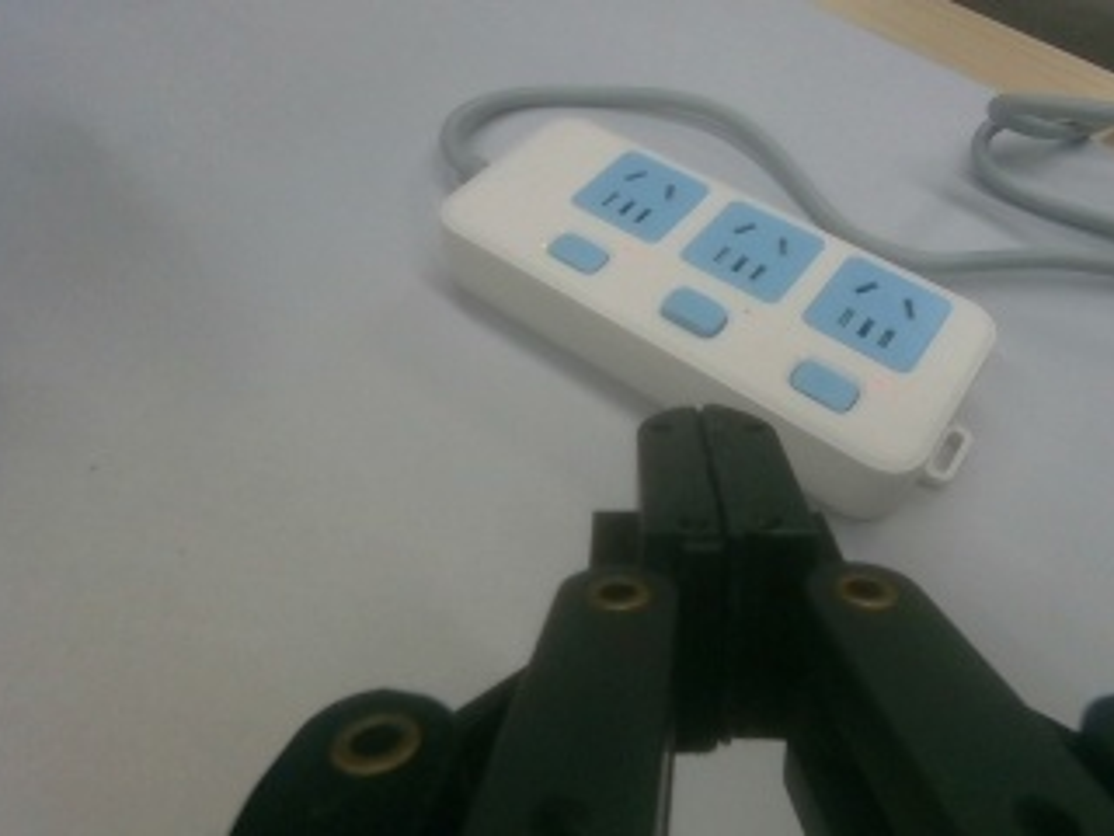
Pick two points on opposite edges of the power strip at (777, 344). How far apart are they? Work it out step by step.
Actual span ≈ 17.7 cm
Endpoints: (458, 192), (970, 437)
Apparent span = √((970 − 458)² + (437 − 192)²) = 568 px
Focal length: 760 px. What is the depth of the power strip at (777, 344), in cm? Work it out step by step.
Distance = focal length × actual span ÷ apparent span = 760 × 17.7 ÷ 568 = 23.7 cm
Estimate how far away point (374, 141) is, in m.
0.30
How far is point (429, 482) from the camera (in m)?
0.22
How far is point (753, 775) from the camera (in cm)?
17.8
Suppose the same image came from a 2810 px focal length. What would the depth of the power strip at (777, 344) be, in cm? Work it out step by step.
Distance = focal length × actual span ÷ apparent span = 2810 × 17.7 ÷ 568 = 87.6 cm
